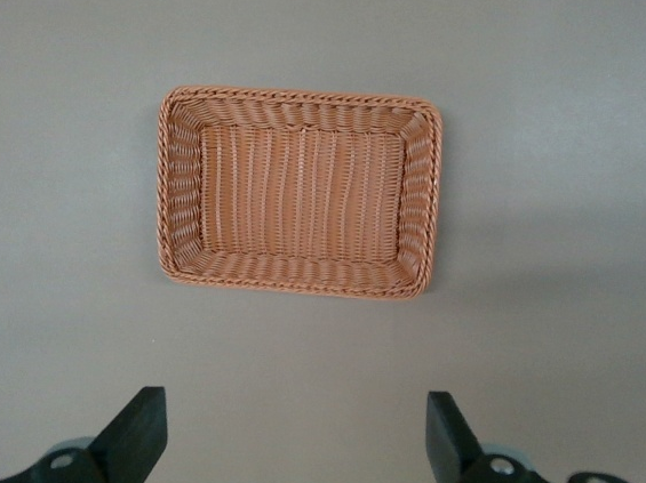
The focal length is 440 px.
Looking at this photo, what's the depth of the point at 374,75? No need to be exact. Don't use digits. five hundred eighty-one millimetres
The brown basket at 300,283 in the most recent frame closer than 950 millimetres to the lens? yes
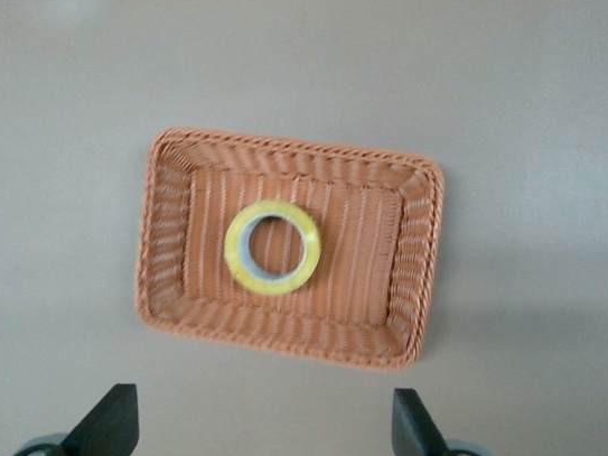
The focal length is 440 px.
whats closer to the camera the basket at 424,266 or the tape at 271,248 the basket
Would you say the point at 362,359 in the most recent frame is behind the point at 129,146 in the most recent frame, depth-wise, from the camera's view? no
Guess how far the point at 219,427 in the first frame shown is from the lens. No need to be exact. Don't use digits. six hundred fifty millimetres
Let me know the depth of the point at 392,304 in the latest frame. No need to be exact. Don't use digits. five hundred thirty-nine millimetres
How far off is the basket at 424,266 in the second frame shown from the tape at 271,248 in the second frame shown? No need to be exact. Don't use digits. one hundred ninety-three millimetres
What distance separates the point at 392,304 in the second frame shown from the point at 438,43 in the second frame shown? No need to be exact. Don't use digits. three hundred twenty-three millimetres
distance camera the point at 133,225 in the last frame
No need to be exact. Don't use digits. five hundred eighty-one millimetres
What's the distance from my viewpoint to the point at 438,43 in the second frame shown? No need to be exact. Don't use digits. five hundred thirty-eight millimetres
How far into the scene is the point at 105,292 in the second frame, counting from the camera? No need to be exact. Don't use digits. five hundred eighty-six millimetres
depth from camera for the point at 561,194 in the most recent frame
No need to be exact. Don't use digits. five hundred twenty-six millimetres
